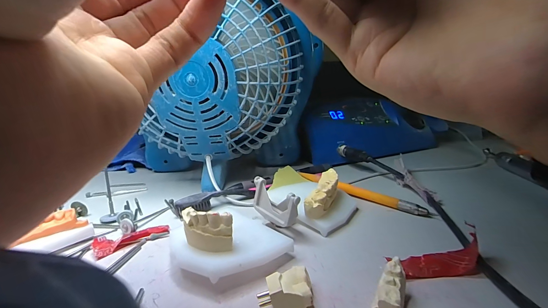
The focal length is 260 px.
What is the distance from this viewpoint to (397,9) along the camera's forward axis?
0.127 meters

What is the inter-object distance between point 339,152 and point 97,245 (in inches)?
10.93

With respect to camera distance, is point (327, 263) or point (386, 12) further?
point (327, 263)

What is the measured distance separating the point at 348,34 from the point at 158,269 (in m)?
0.173

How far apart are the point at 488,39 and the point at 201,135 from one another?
0.216m

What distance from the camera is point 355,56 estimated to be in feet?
0.405

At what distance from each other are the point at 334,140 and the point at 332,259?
0.208 metres

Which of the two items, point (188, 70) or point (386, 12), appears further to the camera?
point (188, 70)

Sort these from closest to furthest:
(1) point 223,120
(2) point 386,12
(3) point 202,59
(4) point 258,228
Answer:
(2) point 386,12
(4) point 258,228
(3) point 202,59
(1) point 223,120

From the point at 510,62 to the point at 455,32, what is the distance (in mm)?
25

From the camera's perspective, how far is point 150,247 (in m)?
0.189

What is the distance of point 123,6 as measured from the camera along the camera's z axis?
0.115 meters

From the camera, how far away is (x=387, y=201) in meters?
0.232

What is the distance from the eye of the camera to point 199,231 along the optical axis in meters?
0.150

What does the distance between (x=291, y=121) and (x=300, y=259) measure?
0.200 m

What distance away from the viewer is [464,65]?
97 millimetres

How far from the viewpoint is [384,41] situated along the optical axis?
118 mm

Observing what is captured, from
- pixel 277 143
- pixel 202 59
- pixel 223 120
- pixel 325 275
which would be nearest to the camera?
pixel 325 275

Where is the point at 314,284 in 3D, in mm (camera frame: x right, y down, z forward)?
(23, 73, 147)

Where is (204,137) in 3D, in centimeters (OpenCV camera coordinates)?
(-6.7, -1.6, 25.2)

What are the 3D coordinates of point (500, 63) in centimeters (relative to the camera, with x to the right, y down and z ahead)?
(7.8, -3.1, 9.0)

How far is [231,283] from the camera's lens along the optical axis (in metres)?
0.150

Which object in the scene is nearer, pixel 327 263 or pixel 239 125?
pixel 327 263
